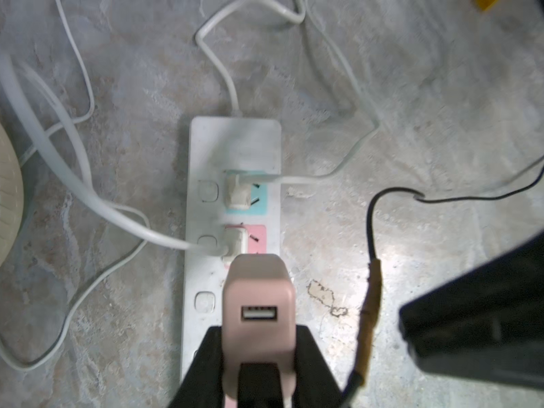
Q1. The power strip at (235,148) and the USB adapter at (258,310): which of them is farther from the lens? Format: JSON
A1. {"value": "power strip"}

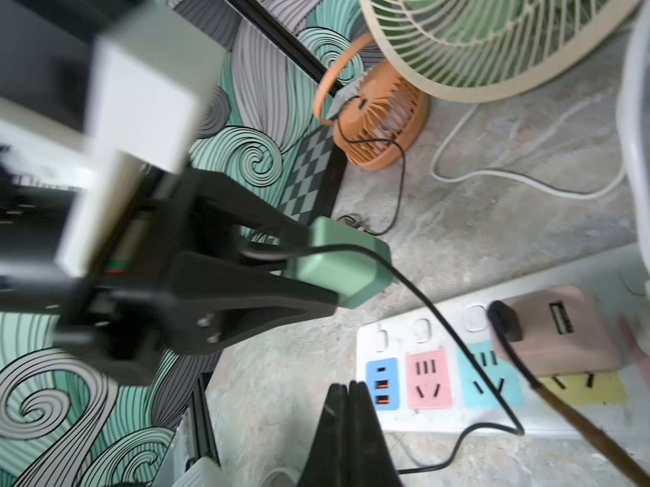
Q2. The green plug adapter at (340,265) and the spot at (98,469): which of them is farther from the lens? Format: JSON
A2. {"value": "spot at (98,469)"}

